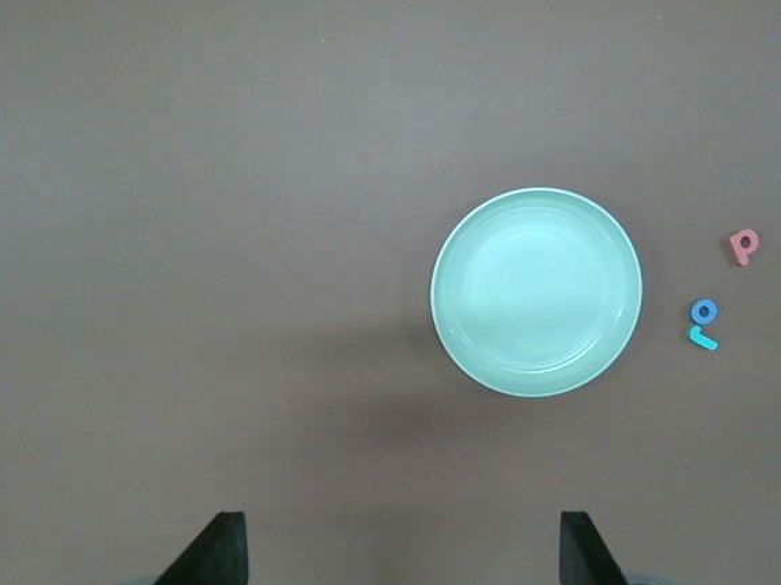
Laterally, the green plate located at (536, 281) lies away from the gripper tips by 10.4 centimetres right.
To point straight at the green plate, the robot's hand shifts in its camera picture up.
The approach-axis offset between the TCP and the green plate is 35.7 centimetres.
